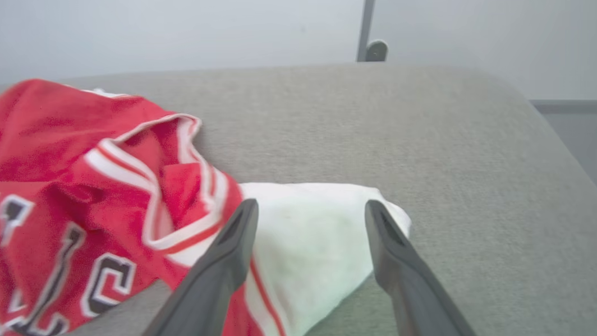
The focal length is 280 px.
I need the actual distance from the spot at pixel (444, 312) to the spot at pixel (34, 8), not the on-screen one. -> Approx. 634 millimetres
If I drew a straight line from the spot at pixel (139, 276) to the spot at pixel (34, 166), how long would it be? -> Approx. 90 millimetres
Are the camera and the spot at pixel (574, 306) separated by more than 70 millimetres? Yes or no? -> Yes
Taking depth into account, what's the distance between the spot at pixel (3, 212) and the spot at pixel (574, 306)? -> Approx. 322 millimetres
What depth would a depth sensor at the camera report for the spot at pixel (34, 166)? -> Approx. 165 millimetres
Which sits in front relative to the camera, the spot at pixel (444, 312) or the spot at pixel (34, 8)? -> The spot at pixel (444, 312)
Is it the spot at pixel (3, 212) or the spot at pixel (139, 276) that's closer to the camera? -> The spot at pixel (3, 212)
